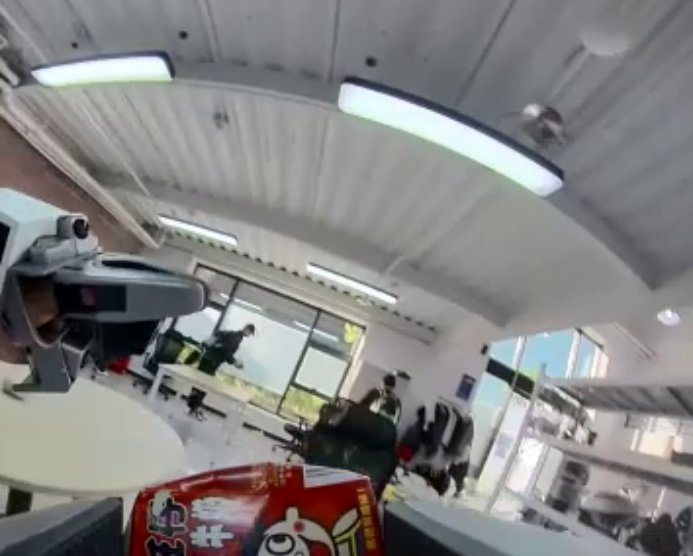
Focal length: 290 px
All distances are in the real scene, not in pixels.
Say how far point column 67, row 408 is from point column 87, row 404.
Roughly 0.13 metres.

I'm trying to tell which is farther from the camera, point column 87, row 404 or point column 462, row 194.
Point column 462, row 194.

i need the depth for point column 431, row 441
Roughly 4.95 metres.

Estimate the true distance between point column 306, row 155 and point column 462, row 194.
Roughly 1.32 metres.

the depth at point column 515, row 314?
Roughly 3.85 metres.

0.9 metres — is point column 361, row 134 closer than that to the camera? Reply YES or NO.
NO.

